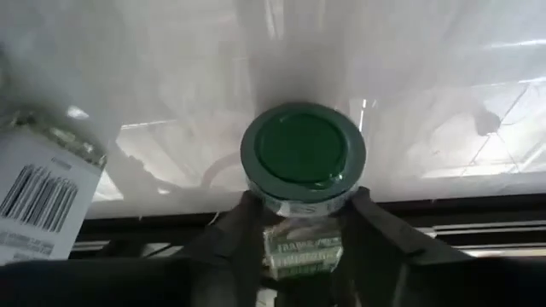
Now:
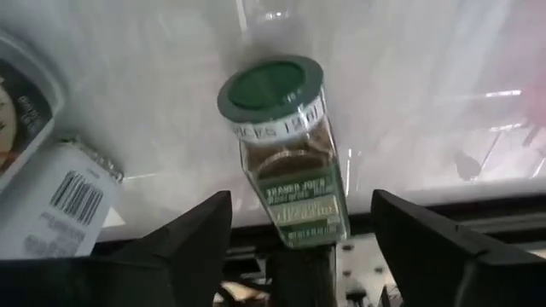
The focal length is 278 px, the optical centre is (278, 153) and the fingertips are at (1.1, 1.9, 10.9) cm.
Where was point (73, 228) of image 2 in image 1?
[37, 239]
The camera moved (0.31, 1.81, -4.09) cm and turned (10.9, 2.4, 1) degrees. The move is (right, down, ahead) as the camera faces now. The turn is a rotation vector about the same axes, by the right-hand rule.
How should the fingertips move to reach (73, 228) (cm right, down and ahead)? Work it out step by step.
Match in image 1: (37, 239)
Lens distortion: small
With the camera's turn undone = (37, 239) rotated by (-10.9, -2.4, -1) degrees = (-4, 312)
Parallax in y = 312 - 228 = 84 px
Pixels from centre = 312 - 153 = 159 px
Depth = (focal length × move down - pixels from centre × move ahead) / parallax = (278 × 1.81 - 159 × (-4.09)) / 84 = (503.18 - (-650.31)) / 84 = 1153.49 / 84 = 13.7 cm
Right of the camera = (x - centre x) × depth / focal length = (73 - 278) × 13.7 / 278 = -10.1 cm
Down from the camera = (y - centre y) × depth / focal length = (228 - 153) × 13.7 / 278 = 3.7 cm
Offset = (right, down, depth) - fingertips = (-10.1, 3.7, 13.7) - (1.1, 1.9, 10.9) = (-11.2, 1.8, 2.8) cm
Between the fingers? no
